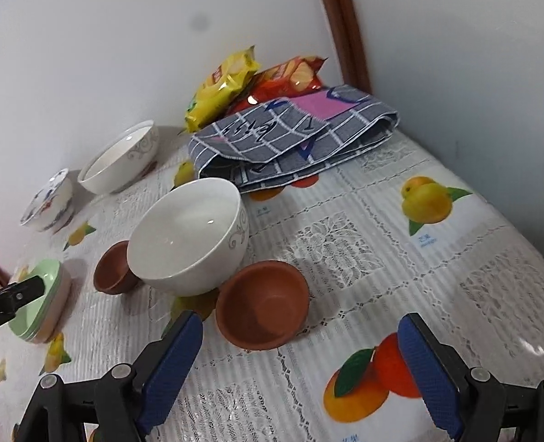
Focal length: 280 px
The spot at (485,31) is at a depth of 210mm.
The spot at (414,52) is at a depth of 376mm.
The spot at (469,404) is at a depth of 51mm.
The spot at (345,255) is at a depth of 235mm.
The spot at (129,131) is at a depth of 565mm.
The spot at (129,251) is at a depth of 242mm.
